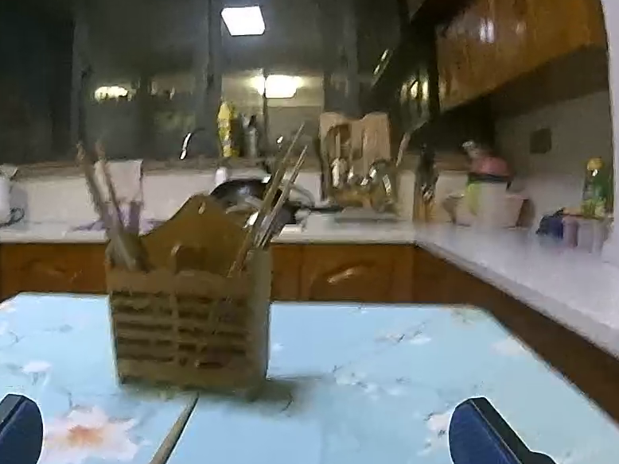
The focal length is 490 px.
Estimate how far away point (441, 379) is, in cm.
44.9
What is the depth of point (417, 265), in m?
1.397
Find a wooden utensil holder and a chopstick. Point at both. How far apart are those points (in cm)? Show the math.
Wooden utensil holder: at (194, 330), depth ≈ 43.9 cm
Chopstick: at (159, 459), depth ≈ 32.6 cm
Gap across the image ≈ 8.0 cm
Depth gap = 43.9 - 32.6 = 11.3 cm
Distance = sqrt(gap across the image^2 + depth gap^2) = sqrt(8.0^2 + 11.3^2) = 13.8 cm
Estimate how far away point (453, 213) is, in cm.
179.5
